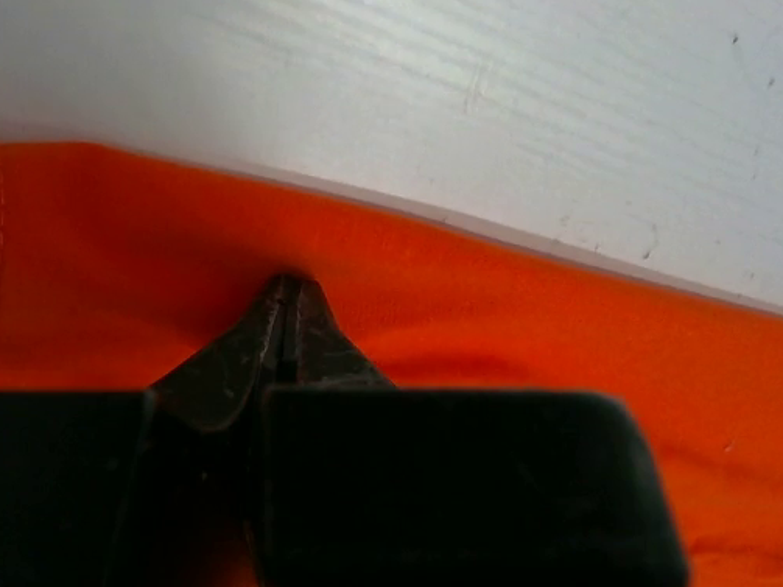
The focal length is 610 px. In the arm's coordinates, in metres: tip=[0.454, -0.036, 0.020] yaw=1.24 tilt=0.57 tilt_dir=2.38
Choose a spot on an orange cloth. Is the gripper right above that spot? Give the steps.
Orange cloth: at (41, 265)
Going straight down, the gripper lands at: (291, 289)
Gap right in the picture ≈ -0.055 m
Gap up in the picture ≈ 0.014 m
Picture right, in the arm's axes = (cos(yaw), sin(yaw)) = (cos(1.24), sin(1.24)) = (0.325, 0.946)
Picture up, in the arm's axes = (-sin(yaw), cos(yaw)) = (-0.946, 0.325)
Move = gap right · picture right + gap up · picture up = -0.055 · (0.325, 0.946) + 0.014 · (-0.946, 0.325) = (-0.031, -0.047) m
Goal = tip + move = (0.454, -0.036) + (-0.031, -0.047) = (0.423, -0.083) m
Distance to move = √((-0.031)² + (-0.047)²) = 0.056 m
Lined up (within 0.02 m)? 0.056 ≥ 0.02, so no
